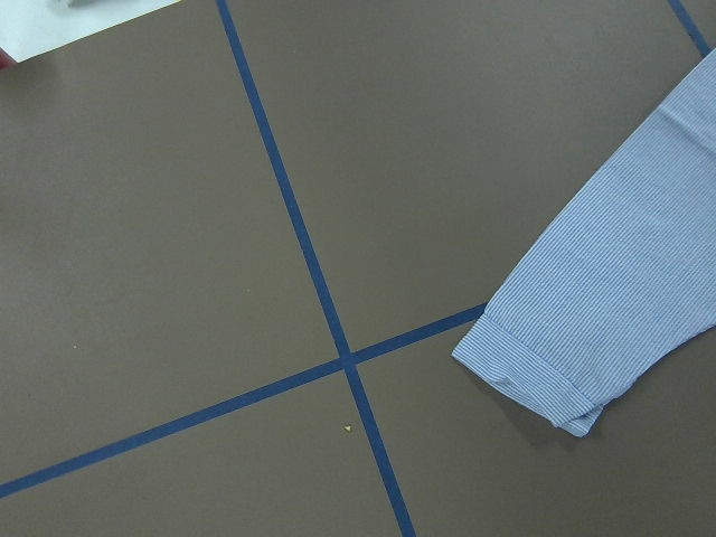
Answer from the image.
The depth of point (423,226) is 45.2cm.
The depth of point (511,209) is 45.0cm.
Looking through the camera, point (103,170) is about 49.0cm away.
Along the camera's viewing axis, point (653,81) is 46.7cm out.
